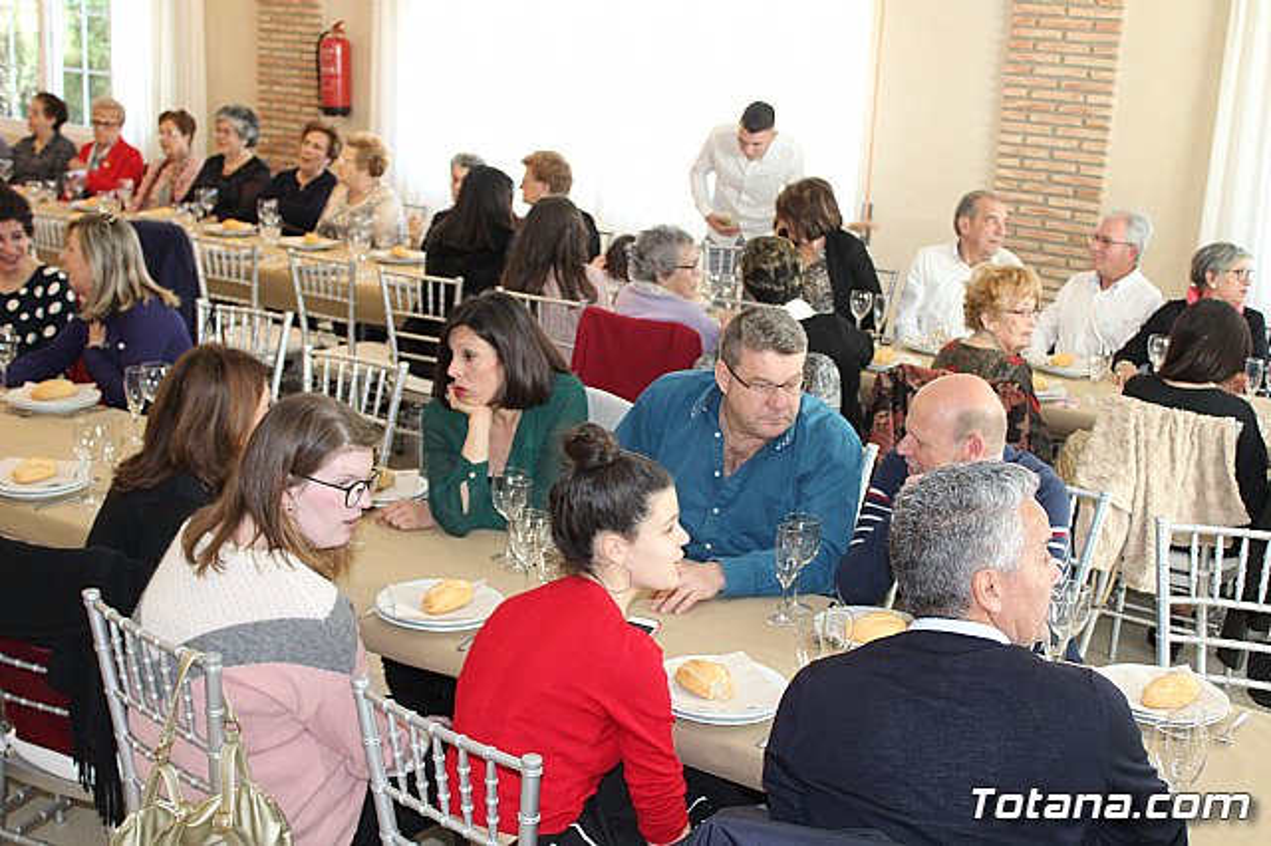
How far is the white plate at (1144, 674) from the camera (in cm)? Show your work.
Edges: (1094, 668), (1232, 710)
True size: about 26.6 cm
Size in pixels = sqrt((1232 - 1094)^2 + (710 - 668)^2) = 144 px
Focal length: about 1440 px
Depth = focal length * true size / size in pixels = 1440 * 26.6 / 144 = 266.0 cm
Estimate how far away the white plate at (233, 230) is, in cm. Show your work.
Edges: (203, 230), (257, 232)
True size: about 30.1 cm
Size in pixels = sqrt((257 - 203)^2 + (232 - 230)^2) = 54 px
Depth = focal length * true size / size in pixels = 1440 * 30.1 / 54 = 802.7 cm
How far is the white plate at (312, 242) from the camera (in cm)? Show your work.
Edges: (278, 242), (340, 242)
True size: about 32.7 cm
Size in pixels = 340 - 278 = 62 px
Depth = focal length * true size / size in pixels = 1440 * 32.7 / 62 = 759.5 cm
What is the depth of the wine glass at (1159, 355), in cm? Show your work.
Edges: (1161, 334), (1153, 372)
True size: about 14.0 cm
Size in pixels = sqrt((1161 - 1153)^2 + (372 - 334)^2) = 39 px
Depth = focal length * true size / size in pixels = 1440 * 14.0 / 39 = 516.9 cm
